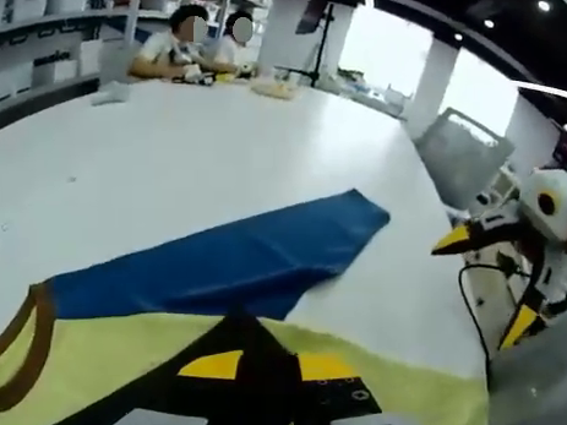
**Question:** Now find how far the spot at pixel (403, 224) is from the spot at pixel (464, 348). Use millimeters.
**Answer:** 220 mm

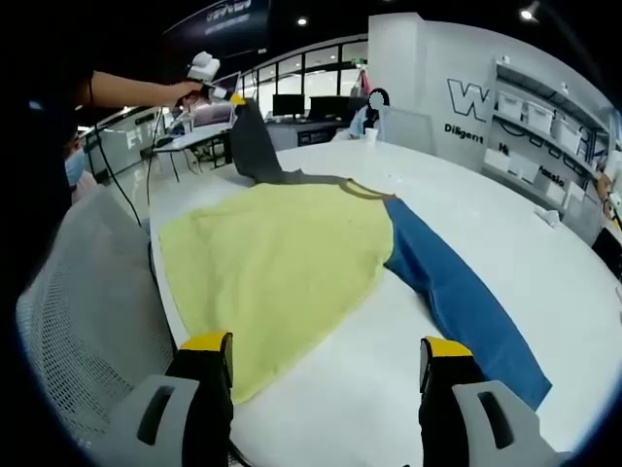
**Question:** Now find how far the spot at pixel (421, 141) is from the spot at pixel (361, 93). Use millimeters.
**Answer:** 1593 mm

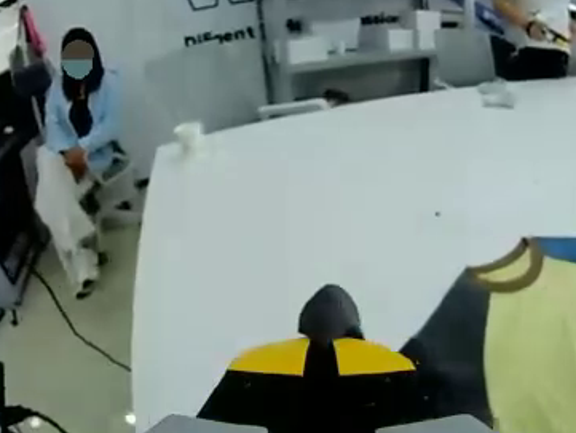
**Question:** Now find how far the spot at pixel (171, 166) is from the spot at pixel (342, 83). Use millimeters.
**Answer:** 2138 mm

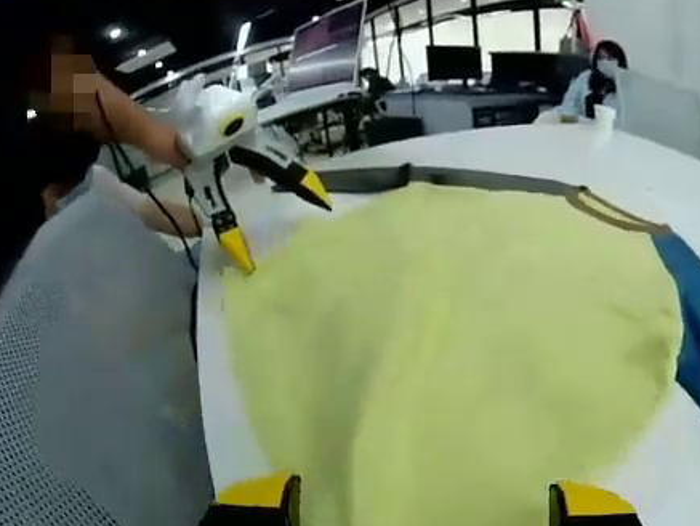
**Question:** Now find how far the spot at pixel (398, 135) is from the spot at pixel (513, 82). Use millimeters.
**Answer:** 1097 mm

